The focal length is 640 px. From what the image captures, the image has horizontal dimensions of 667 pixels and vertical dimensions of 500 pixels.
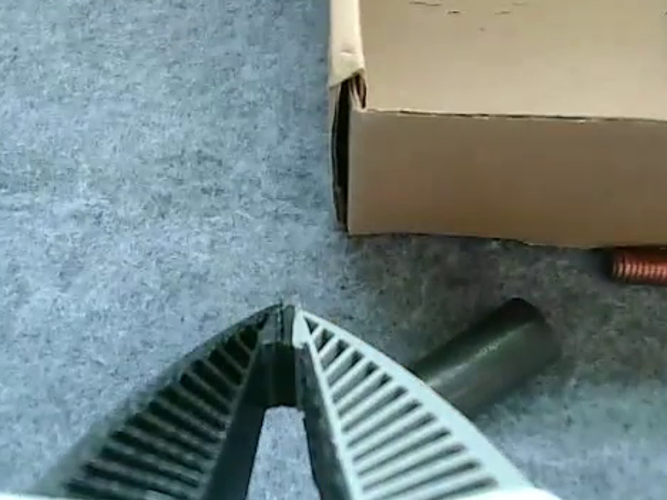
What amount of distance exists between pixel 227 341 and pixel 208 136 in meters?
0.084

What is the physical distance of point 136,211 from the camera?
17.4cm

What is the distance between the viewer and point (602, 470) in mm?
145

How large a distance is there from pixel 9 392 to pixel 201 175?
0.072 meters

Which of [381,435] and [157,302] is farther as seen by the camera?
[157,302]

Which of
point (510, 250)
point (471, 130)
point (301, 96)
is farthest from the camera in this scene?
point (301, 96)

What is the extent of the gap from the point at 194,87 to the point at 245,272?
0.063m

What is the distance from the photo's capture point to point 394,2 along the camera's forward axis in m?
0.200

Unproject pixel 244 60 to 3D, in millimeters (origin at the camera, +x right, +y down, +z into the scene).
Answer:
(-27, -58, 195)

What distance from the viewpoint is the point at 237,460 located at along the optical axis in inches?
3.97

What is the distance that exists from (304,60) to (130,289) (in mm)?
86

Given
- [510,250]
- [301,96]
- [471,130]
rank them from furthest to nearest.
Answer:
[301,96] > [510,250] > [471,130]

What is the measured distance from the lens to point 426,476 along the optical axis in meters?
0.086

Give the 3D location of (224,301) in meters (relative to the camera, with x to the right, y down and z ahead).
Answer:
(-0.028, 0.013, 0.163)

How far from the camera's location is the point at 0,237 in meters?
0.172

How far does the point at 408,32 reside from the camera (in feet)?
0.642

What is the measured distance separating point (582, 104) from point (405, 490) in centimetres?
13.7

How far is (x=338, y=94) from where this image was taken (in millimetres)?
119

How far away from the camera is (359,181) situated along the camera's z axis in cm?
13.9

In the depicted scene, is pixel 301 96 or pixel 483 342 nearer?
pixel 483 342

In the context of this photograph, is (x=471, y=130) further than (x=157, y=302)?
No

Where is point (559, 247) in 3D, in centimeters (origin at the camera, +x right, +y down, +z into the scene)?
(5.8, -0.1, 16.7)
